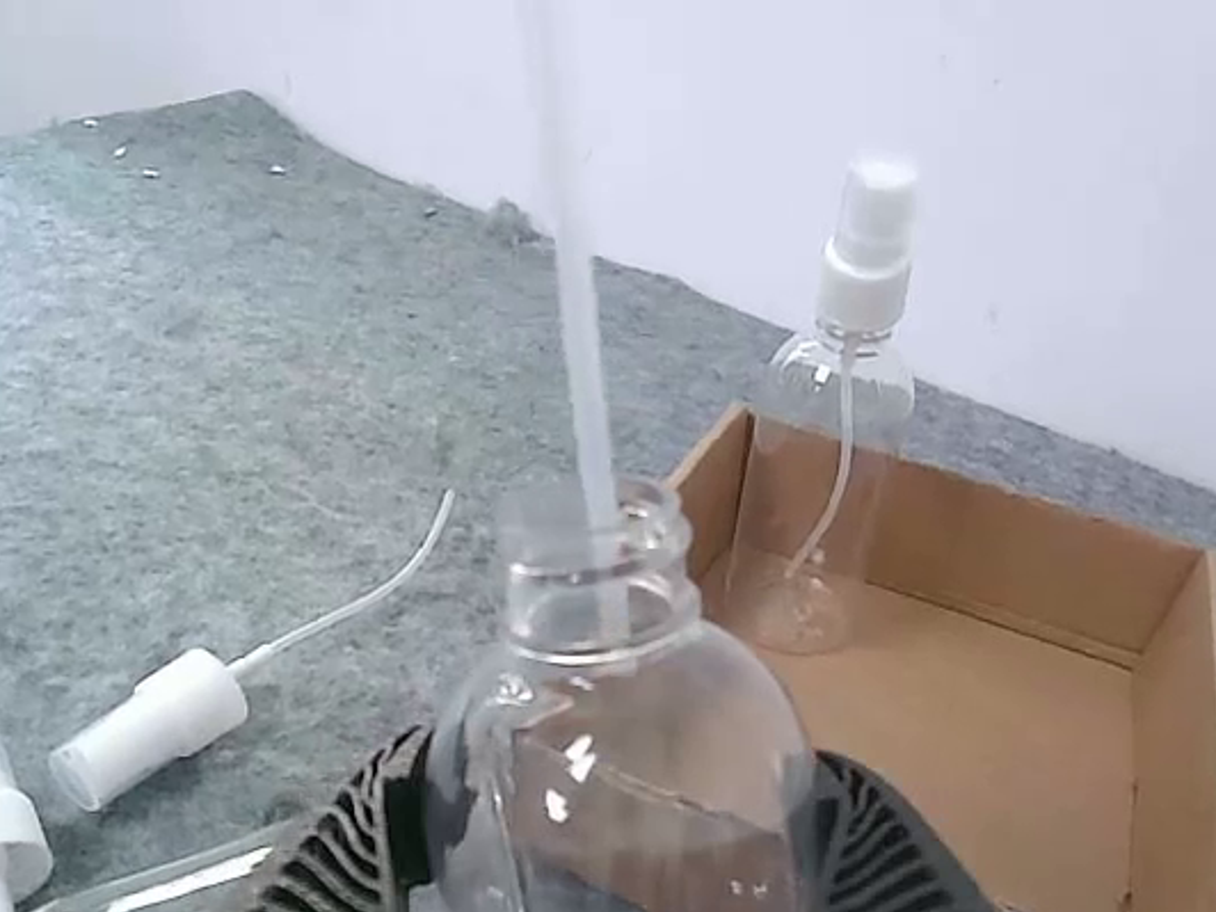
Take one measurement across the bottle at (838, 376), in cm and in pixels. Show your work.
Physical size: about 14.6 cm
Edges: (771, 648), (892, 162)
Size in pixels = sqrt((892 - 771)^2 + (648 - 162)^2) = 501 px
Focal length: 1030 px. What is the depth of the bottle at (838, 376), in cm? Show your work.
Distance from the camera = focal length * physical size / size in pixels = 1030 * 14.6 / 501 = 30.0 cm
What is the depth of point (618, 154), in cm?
53.4
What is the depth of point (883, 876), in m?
0.100
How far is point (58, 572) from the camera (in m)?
0.313
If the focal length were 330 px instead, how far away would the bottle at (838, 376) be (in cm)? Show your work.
Distance from the camera = focal length * physical size / size in pixels = 330 * 14.6 / 501 = 9.6 cm
